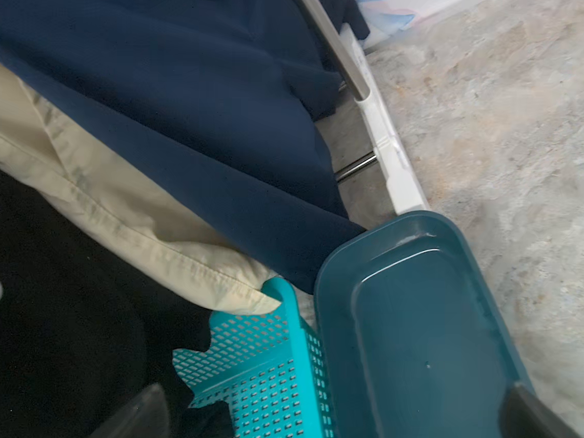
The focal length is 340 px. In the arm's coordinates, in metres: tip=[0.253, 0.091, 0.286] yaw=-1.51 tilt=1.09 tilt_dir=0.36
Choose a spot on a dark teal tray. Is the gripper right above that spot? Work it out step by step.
Dark teal tray: pixel (414, 327)
Where the gripper would land: (500, 425)
Error right in the picture: about -0.067 m
Error up in the picture: about 0.083 m
Picture right, in the arm's axes = (cos(yaw), sin(yaw)) = (cos(-1.51), sin(-1.51)) = (0.061, -0.998)
Picture up, in the arm's axes = (-sin(yaw), cos(yaw)) = (0.998, 0.061)
Move = error right * picture right + error up * picture up = -0.067 * (0.061, -0.998) + 0.083 * (0.998, 0.061) = (0.079, 0.072) m
Target = tip + move = (0.253, 0.091) + (0.079, 0.072) = (0.332, 0.163) m
Distance to move = sqrt(0.079^2 + 0.072^2) = 0.107 m
Lined up (within 0.02 m)? 0.107 >= 0.02, so no
